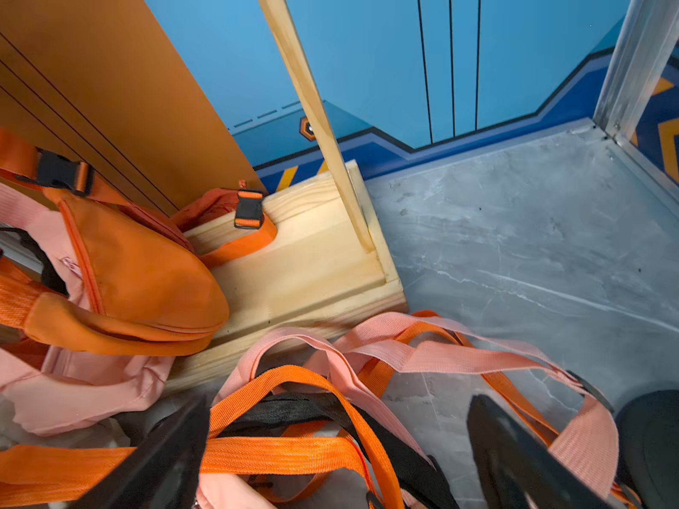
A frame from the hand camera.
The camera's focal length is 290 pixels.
(1) How far ahead along the tool axis is the black strap seen at (x=286, y=409) from the TCP in millimeters?
Solution: 128 millimetres.
(2) What lateral offset separates the black strap seen at (x=286, y=409) from the gripper's fingertips in millimeters?
Solution: Left by 54 millimetres.
